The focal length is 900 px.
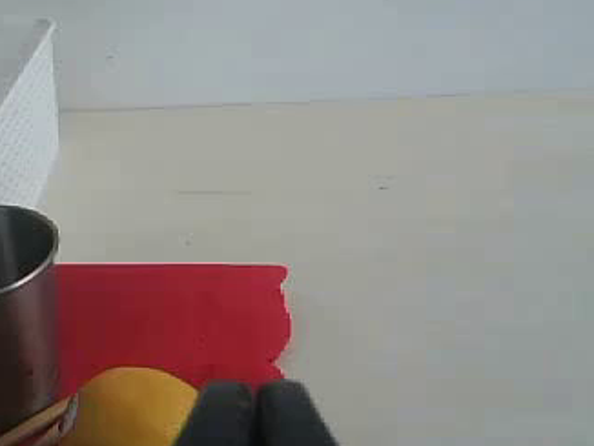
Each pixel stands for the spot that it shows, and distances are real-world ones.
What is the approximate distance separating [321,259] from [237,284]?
0.07 metres

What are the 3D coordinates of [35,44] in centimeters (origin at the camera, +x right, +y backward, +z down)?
(-16.7, -56.3, -11.4)

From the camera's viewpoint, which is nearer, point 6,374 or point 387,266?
point 6,374

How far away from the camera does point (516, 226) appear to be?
1.751 ft

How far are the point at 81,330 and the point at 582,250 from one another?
276 mm

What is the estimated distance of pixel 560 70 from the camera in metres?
0.69

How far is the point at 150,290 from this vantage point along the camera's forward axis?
17.94 inches

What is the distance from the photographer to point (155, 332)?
437mm

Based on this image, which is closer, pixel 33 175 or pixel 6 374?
pixel 6 374

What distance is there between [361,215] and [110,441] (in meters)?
0.26

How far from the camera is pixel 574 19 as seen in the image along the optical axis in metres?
0.66

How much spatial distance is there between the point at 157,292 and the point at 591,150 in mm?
322

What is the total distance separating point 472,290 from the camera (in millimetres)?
480

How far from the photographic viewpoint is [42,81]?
1.863ft

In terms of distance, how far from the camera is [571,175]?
0.58 metres

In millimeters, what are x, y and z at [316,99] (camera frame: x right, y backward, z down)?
(15, -688, -95)

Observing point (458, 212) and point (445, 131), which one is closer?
point (458, 212)

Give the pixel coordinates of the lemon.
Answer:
[124, 439]
